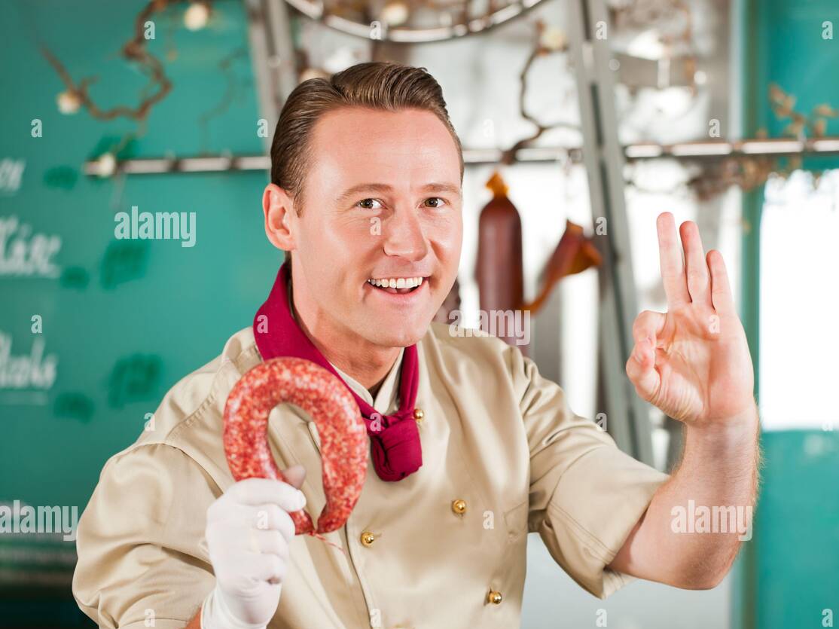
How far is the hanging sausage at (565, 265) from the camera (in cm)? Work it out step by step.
Edge pixels: (579, 225), (532, 314)
Actual size ≈ 23.2 cm
Apparent size = √((579 - 532)² + (314 - 225)²) = 101 px
Focal length ≈ 940 px
Depth = focal length · actual size / apparent size = 940 · 23.2 / 101 = 215.9 cm
